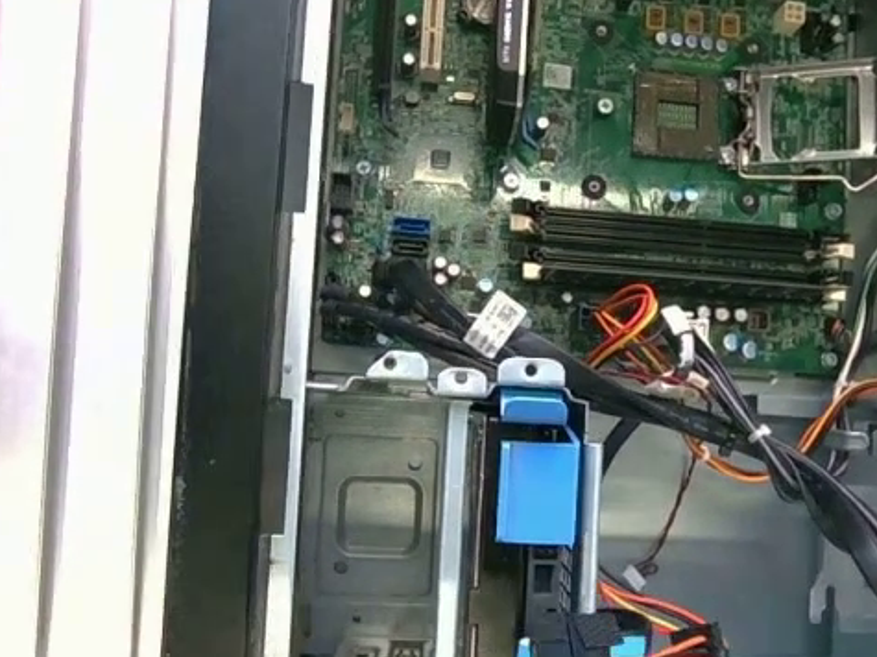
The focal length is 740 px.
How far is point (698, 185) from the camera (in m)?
0.346
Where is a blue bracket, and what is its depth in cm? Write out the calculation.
Location: (536, 469)
Edges: (537, 544), (541, 389)
Size in the image = sqrt((541 - 537)**2 + (544 - 389)**2) = 155 px
Physical size ~ 4.0 cm
Distance = focal length * physical size / size in the image = 740 * 4.0 / 155 = 19.1 cm
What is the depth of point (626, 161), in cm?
34.2
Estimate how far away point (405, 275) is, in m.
0.275
